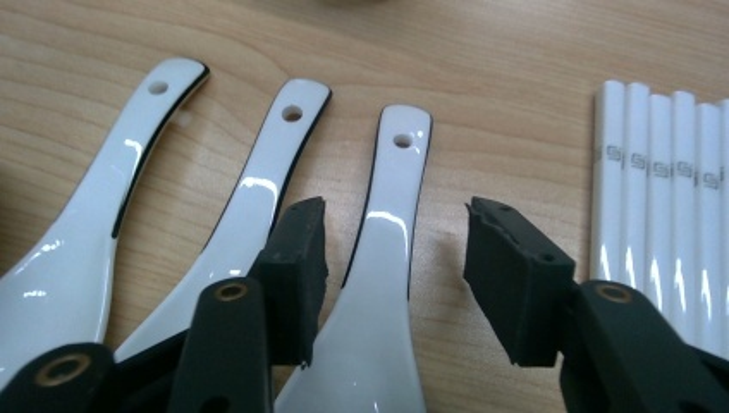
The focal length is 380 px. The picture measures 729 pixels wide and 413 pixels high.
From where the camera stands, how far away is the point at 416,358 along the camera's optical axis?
0.11 m

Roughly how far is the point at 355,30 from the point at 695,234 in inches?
5.32

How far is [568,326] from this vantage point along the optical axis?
0.07 metres

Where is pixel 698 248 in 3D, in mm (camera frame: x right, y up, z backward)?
(103, -13, -114)

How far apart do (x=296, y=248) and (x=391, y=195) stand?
4.8 centimetres

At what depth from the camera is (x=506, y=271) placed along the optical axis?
7.4 centimetres

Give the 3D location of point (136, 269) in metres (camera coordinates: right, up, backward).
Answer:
(-0.069, -0.020, -0.114)

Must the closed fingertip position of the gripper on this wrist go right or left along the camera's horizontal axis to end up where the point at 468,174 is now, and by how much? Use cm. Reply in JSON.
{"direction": "right", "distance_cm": 2.7}

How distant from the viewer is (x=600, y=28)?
14.8 centimetres

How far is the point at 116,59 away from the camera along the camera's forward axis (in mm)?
139

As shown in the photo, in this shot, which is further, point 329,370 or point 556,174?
point 556,174

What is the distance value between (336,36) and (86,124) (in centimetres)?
9.5

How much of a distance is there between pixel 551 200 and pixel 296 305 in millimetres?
95

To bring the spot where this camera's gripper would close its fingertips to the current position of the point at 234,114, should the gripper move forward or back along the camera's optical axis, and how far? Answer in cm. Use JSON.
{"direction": "forward", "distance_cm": 2.0}

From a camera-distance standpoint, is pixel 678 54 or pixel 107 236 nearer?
pixel 107 236

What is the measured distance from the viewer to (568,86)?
13.9 cm

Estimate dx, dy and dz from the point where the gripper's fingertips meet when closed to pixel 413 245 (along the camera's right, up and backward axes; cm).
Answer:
(0.7, -0.6, -0.5)

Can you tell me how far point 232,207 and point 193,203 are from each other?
0.02 m

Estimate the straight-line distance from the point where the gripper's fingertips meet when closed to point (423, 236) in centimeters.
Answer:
1.3

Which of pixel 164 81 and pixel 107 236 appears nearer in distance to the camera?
pixel 107 236

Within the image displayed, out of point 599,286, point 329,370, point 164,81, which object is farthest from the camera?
point 164,81

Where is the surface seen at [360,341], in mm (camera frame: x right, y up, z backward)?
(-1, -36, -98)

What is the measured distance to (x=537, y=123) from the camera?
0.437 feet

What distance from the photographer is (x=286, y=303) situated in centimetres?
6.9

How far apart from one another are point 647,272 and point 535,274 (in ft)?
0.24

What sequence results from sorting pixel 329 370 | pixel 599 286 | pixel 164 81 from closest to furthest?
pixel 599 286, pixel 329 370, pixel 164 81

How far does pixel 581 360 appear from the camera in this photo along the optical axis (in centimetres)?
6.2
